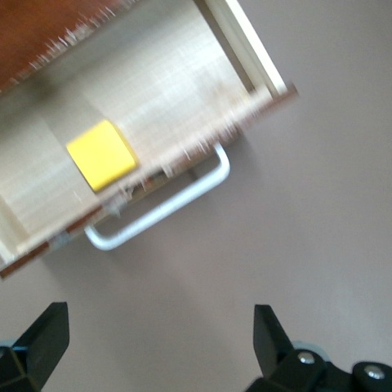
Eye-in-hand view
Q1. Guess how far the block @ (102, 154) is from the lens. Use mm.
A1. roughly 297 mm

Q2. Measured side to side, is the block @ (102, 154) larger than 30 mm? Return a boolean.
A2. true

